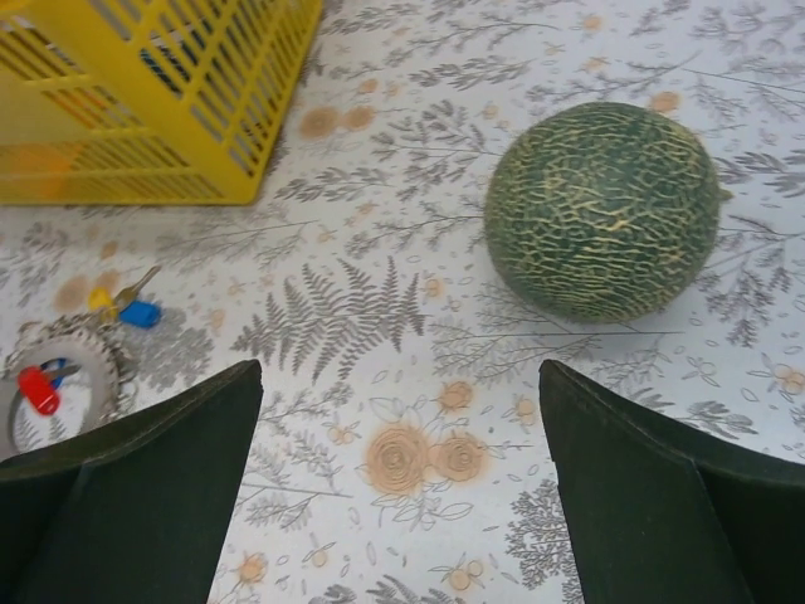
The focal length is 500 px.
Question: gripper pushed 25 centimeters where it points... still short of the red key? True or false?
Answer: false

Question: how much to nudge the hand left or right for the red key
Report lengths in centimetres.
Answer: 31.7 to the left

